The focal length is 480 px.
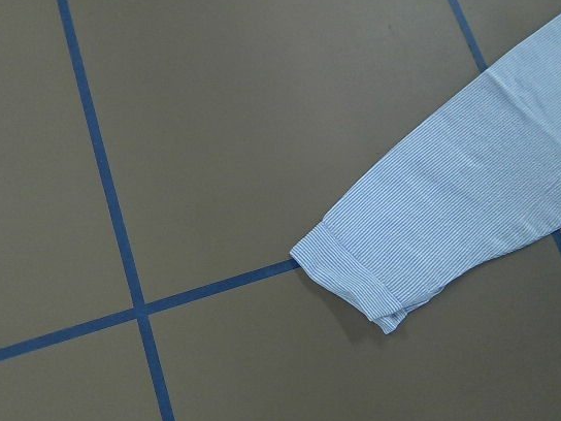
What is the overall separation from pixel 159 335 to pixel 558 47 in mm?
508

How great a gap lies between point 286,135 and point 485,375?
28.8cm

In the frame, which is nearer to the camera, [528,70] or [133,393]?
[133,393]

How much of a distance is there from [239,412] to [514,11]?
1.654 ft

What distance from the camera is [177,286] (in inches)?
16.77

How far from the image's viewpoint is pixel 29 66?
0.464m

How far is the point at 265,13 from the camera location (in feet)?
1.657

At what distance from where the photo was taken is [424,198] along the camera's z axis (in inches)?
18.37

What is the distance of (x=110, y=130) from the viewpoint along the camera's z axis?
1.496ft

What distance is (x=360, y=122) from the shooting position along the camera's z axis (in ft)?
1.590

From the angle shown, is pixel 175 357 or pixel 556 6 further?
pixel 556 6

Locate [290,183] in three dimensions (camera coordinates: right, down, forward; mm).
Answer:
(9, -26, 461)

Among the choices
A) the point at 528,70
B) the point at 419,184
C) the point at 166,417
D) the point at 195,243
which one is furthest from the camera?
the point at 528,70

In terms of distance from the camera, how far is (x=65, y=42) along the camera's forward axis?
47.4 cm

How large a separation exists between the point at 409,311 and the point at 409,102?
0.210 m

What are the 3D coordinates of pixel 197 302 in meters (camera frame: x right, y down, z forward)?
(-0.074, 0.082, 0.424)

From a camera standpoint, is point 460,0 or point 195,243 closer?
point 195,243

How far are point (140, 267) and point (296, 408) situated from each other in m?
0.184

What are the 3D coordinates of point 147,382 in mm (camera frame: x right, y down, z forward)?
(-113, 146, 403)

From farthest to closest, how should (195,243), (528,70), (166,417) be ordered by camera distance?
1. (528,70)
2. (195,243)
3. (166,417)

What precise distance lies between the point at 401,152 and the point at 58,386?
0.378 m

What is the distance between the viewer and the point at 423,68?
0.507 m

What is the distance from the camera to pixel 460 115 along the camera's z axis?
0.495 metres
